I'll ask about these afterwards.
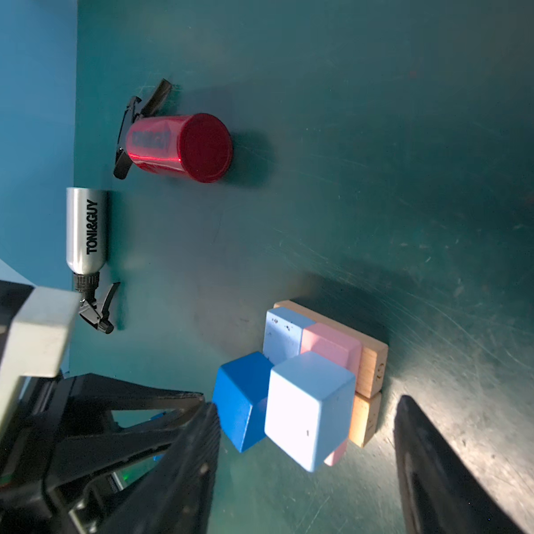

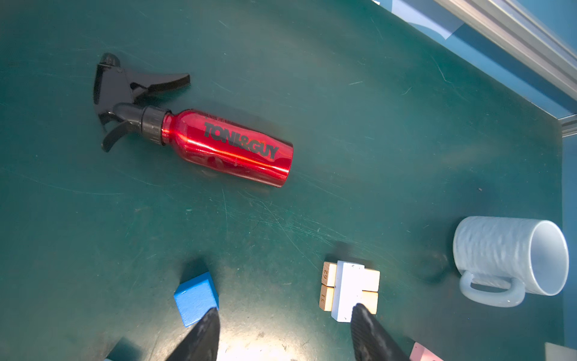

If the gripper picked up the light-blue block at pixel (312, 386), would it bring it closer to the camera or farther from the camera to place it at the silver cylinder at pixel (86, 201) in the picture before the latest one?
farther
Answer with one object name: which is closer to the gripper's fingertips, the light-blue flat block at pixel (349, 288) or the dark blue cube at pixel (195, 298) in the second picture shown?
the dark blue cube
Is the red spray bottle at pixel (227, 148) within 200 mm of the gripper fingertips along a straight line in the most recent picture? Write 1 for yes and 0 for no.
1
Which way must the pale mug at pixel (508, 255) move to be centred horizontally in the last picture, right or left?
left
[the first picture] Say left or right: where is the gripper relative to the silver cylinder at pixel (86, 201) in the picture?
right
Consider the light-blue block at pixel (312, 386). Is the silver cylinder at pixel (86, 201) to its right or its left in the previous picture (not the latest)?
left
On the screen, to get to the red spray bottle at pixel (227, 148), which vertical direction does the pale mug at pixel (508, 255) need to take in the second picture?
up
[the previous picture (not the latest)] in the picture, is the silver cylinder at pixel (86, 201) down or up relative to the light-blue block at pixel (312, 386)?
up
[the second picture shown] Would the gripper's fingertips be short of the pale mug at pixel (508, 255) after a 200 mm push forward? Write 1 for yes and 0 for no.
0
